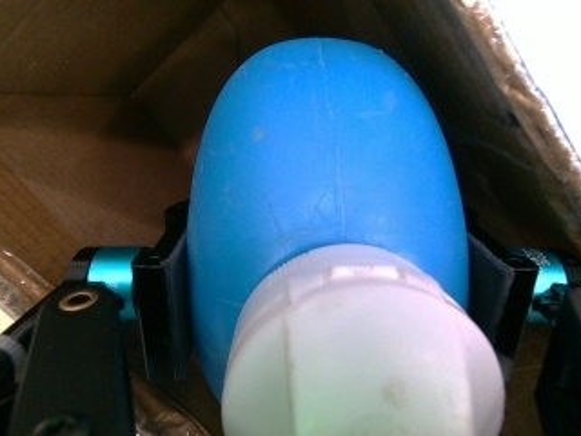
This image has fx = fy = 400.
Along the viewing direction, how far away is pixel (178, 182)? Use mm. The depth is 188 millimeters.
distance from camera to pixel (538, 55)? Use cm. 22.0 centimeters.
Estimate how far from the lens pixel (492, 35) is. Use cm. Roughly 6.2 centimeters.
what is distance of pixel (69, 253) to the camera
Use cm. I'd estimate 8.2 centimeters.
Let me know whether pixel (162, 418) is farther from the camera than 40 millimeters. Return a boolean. True
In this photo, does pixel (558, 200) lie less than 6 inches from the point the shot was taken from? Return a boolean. True
